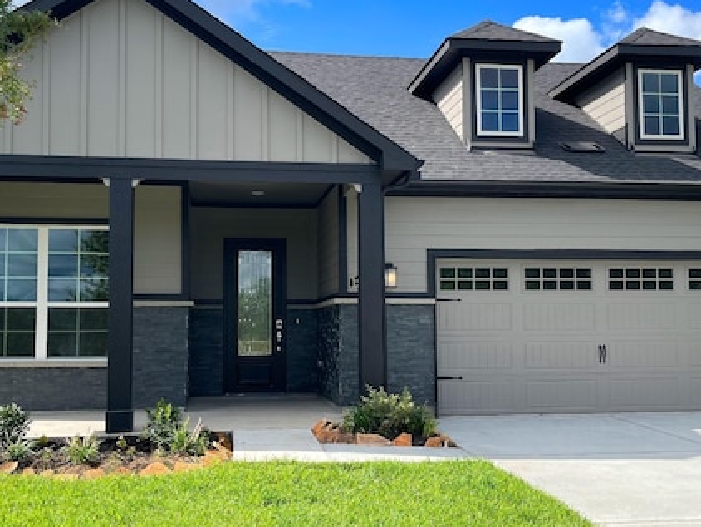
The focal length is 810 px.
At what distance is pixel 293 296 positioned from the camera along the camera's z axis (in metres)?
13.6

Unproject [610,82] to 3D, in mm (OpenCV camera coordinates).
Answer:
(4244, -2956, 13326)

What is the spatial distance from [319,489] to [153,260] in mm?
5747

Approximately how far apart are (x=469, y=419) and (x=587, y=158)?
4331mm

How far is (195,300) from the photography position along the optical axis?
13.2 meters

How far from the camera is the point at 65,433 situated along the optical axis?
9.03 m

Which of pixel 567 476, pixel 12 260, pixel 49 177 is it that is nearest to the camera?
pixel 567 476

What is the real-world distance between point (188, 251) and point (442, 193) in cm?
365

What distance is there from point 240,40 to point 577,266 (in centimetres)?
573

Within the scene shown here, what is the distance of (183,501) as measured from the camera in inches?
236

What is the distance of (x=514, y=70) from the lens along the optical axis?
40.9ft

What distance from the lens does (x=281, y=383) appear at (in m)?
13.5

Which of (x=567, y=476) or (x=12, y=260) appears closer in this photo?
(x=567, y=476)

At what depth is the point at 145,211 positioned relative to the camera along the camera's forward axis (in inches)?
449

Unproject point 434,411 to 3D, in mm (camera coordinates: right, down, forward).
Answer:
(1142, 2015, 11099)

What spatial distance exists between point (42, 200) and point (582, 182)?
751 centimetres

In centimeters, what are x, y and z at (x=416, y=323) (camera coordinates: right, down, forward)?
(89, 82, 1110)

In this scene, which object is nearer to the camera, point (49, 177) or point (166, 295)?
point (49, 177)

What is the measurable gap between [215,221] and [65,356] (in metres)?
3.49

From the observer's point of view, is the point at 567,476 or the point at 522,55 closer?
the point at 567,476

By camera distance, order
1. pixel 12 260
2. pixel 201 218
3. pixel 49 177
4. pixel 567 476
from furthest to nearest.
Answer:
pixel 201 218
pixel 12 260
pixel 49 177
pixel 567 476

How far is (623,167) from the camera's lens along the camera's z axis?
39.3ft

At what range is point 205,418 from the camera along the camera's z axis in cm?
1047
